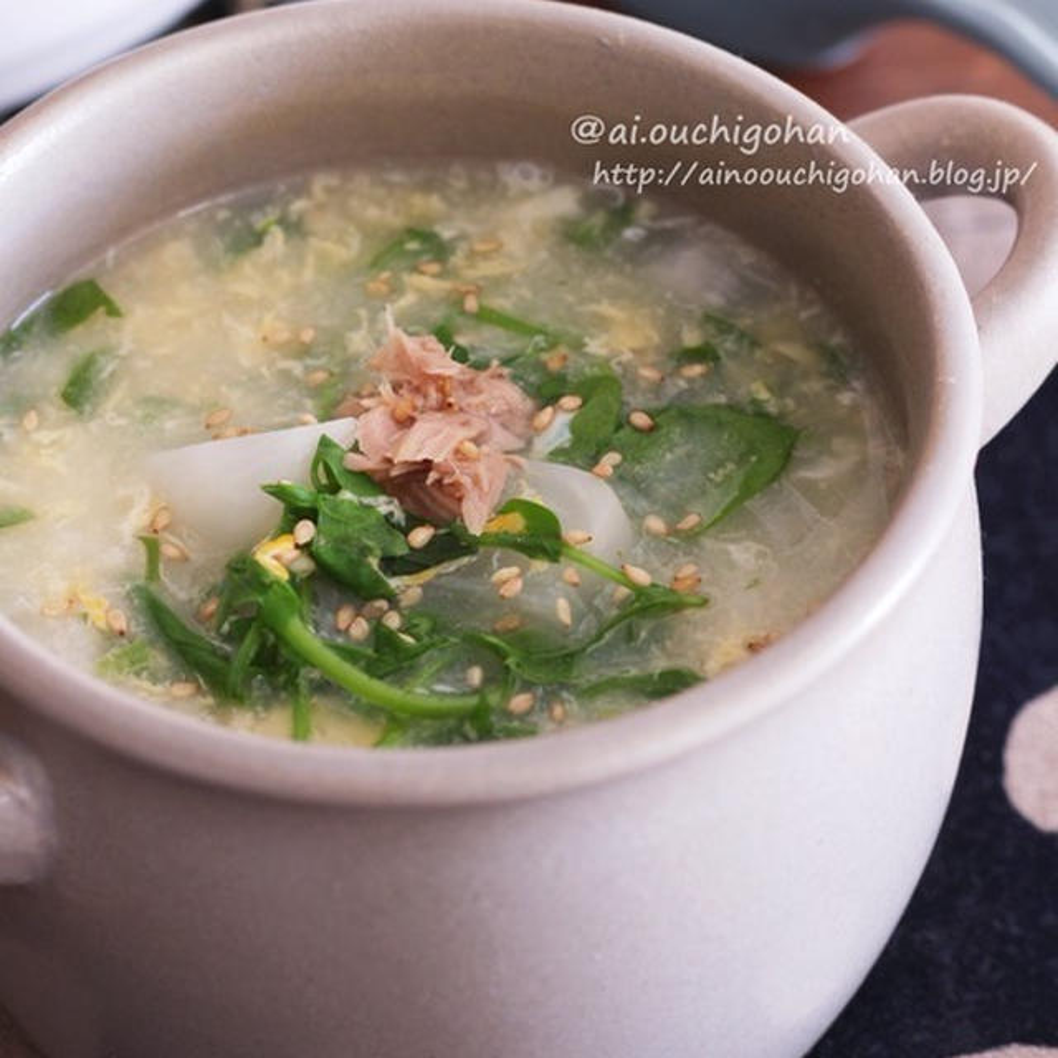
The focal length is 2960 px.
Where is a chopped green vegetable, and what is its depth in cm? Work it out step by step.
Position in the image: (701, 460)
Opposite edges: (614, 478), (795, 442)
Size in pixels = sqrt((795 - 614)^2 + (478 - 442)^2) = 185 px
Real size: about 2.1 cm
Depth = focal length * real size / size in pixels = 2960 * 2.1 / 185 = 33.6 cm
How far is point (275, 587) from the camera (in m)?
0.31
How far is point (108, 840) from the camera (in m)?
0.28
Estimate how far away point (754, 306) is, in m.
0.35
